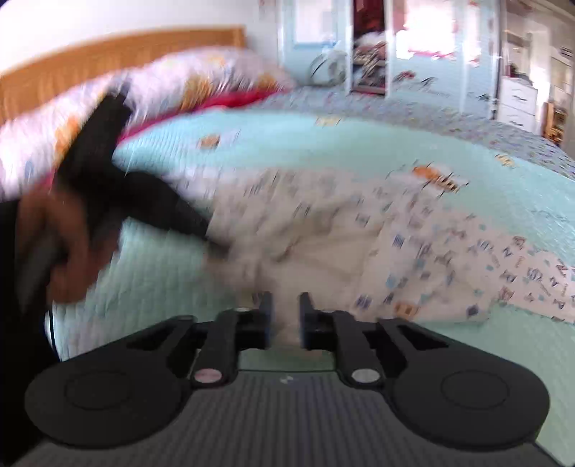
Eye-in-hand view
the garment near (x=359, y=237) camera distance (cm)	32.7
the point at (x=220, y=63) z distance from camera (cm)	100.6
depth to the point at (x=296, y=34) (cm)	203.9
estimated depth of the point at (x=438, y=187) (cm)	43.8
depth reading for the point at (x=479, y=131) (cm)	85.7
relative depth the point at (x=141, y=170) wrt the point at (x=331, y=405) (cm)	11.4
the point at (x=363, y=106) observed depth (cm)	107.9
